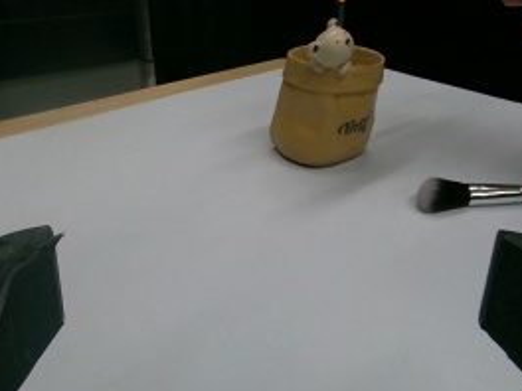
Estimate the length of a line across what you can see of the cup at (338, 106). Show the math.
Real size ≈ 7.4 cm
Edge pixels: (280, 95), (373, 114)
Size in pixels = sqrt((373 - 280)^2 + (114 - 95)^2) = 95 px
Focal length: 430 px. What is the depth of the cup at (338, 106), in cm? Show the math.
Distance = focal length * real size / size in pixels = 430 * 7.4 / 95 = 33.5 cm
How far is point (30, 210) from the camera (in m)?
0.291
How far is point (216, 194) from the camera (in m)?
0.312
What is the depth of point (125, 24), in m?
1.666
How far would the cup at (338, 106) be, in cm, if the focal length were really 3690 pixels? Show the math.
Distance = focal length * real size / size in pixels = 3690 * 7.4 / 95 = 287.4 cm
